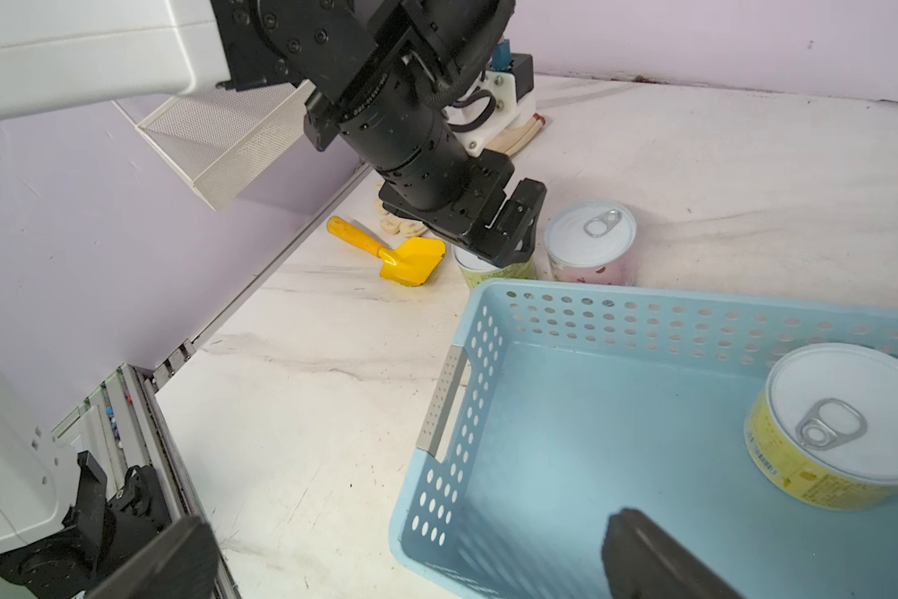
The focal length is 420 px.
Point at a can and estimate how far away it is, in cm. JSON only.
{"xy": [849, 427], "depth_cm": 22.9}
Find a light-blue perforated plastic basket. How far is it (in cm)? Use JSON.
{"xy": [613, 386], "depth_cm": 34.7}
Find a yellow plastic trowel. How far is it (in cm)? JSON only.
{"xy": [409, 264], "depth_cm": 52.1}
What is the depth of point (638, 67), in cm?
53.6
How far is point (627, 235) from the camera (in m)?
0.355
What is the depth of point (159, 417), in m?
0.561
